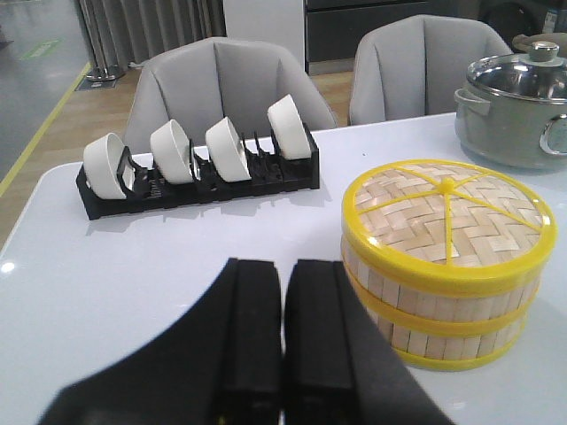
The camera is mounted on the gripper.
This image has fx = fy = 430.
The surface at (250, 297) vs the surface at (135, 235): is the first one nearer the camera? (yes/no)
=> yes
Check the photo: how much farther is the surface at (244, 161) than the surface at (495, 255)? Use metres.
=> 0.343
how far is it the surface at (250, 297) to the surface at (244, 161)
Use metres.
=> 0.672
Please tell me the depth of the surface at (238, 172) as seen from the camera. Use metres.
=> 0.742
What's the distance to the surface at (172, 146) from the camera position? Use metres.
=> 0.719
